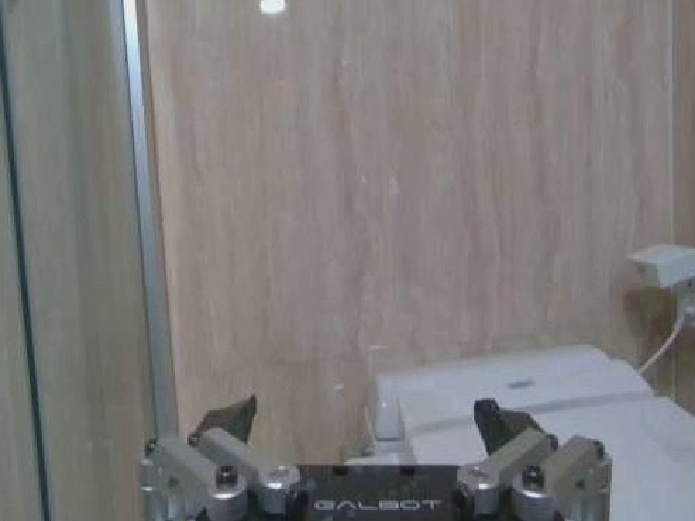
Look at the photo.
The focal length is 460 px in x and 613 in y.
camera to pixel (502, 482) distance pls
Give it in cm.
14.2 cm.
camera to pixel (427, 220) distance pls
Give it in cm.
91.3 cm.
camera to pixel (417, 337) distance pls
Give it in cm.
92.3 cm.
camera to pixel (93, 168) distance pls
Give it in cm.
70.9 cm.
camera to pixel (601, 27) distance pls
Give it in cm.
93.7 cm.
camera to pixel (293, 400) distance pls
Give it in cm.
90.1 cm.
